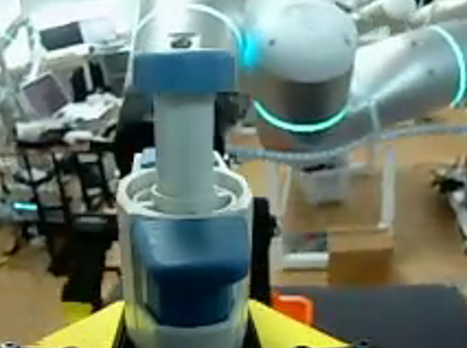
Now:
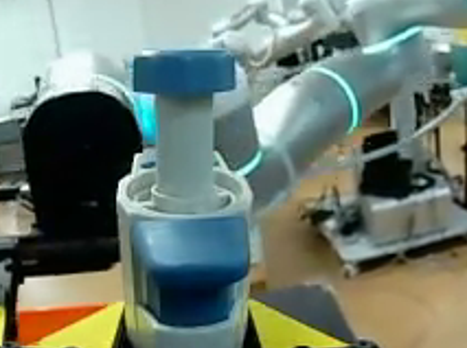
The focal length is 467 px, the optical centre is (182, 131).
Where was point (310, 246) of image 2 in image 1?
[437, 214]
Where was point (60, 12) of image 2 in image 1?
out of view
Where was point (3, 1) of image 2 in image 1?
out of view
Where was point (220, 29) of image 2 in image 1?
out of view
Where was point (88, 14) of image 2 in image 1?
out of view
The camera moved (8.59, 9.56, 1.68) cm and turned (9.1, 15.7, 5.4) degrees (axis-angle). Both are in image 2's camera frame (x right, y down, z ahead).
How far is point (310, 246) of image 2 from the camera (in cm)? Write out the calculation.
Match in image 1: (437, 214)
Lens distortion: too large to triangulate
Depth ≈ 243.0 cm
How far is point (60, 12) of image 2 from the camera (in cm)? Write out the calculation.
Match in image 1: out of view, so can't triangulate
Depth ≈ 521.6 cm
